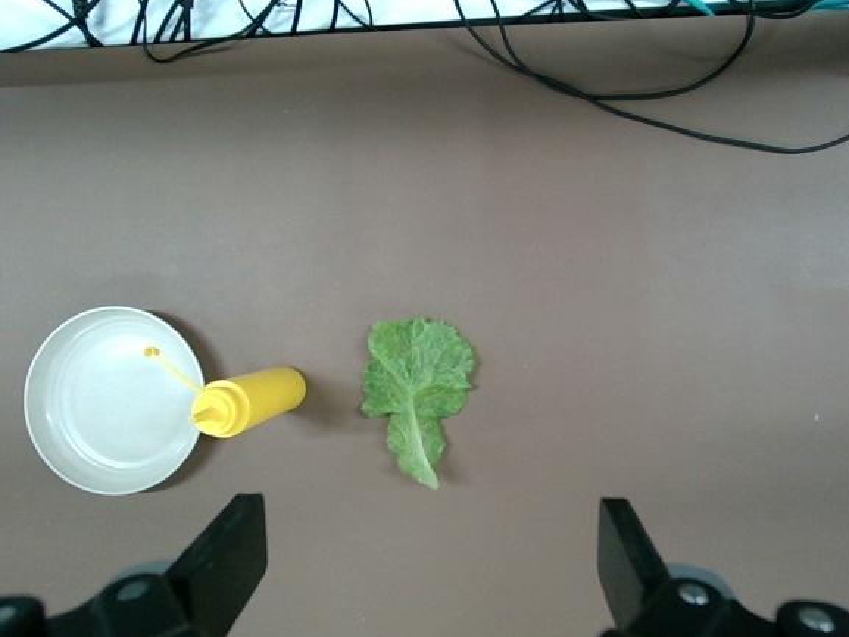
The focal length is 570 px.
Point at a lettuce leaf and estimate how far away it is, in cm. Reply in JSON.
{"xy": [417, 386], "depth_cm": 57.8}
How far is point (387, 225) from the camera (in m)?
0.603
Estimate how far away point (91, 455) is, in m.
0.610
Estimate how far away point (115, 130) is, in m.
0.626
